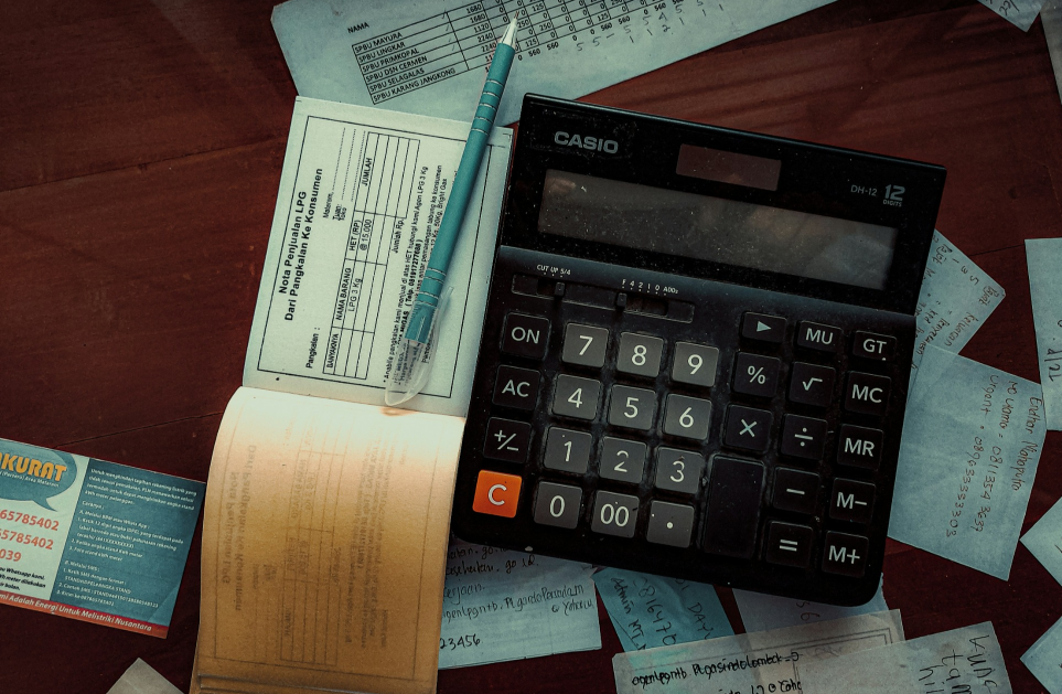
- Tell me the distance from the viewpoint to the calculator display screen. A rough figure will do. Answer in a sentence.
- The scene depth at the calculator display screen is 0.35 m.
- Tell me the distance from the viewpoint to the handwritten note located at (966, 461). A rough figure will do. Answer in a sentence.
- The scene depth at the handwritten note located at (966, 461) is 0.38 m.
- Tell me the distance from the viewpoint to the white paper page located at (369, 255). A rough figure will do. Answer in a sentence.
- The scene depth at the white paper page located at (369, 255) is 0.37 m.
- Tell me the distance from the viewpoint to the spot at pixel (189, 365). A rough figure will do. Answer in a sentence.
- The scene depth at the spot at pixel (189, 365) is 0.37 m.
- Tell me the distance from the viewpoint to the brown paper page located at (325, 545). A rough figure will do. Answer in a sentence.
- The scene depth at the brown paper page located at (325, 545) is 0.34 m.
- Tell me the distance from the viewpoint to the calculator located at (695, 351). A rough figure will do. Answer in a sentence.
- The scene depth at the calculator located at (695, 351) is 0.34 m.
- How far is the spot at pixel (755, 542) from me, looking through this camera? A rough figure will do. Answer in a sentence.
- The estimated depth of the spot at pixel (755, 542) from the camera is 0.34 m.
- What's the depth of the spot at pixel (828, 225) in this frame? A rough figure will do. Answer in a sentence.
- From the look of it, the spot at pixel (828, 225) is 0.34 m from the camera.
